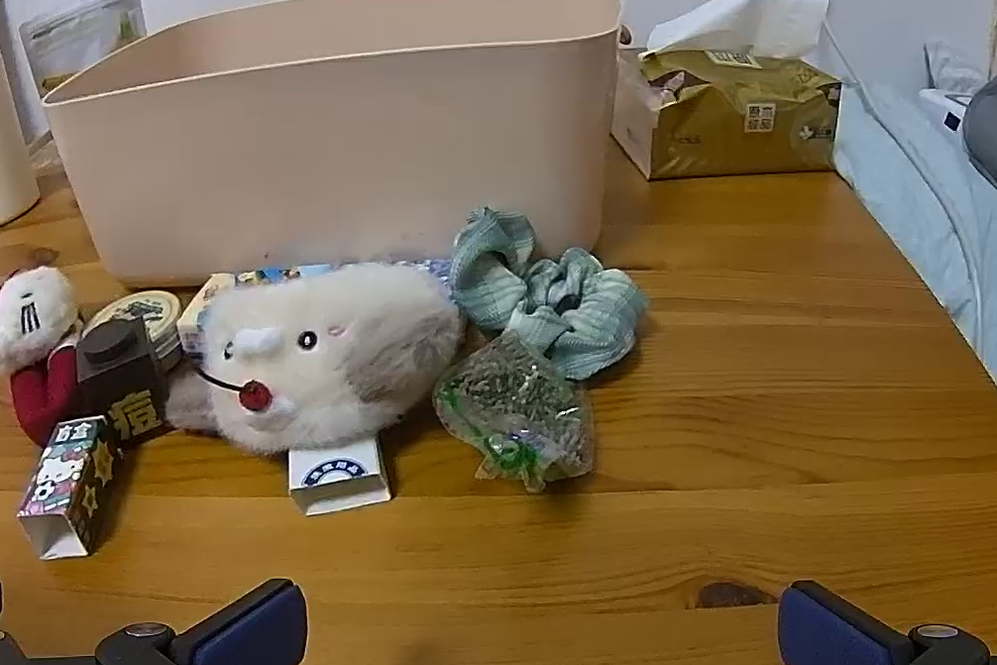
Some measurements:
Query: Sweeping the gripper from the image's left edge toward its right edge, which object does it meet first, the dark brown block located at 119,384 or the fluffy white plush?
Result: the dark brown block
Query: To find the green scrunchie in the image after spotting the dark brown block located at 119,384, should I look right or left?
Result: right
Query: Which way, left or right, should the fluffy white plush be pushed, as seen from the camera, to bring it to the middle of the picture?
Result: right
